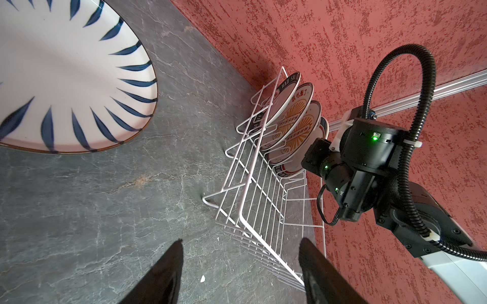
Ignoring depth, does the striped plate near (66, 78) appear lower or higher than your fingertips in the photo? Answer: higher
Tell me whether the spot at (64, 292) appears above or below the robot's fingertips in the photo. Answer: below
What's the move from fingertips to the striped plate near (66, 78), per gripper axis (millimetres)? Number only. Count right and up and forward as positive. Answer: -188, 70, 141
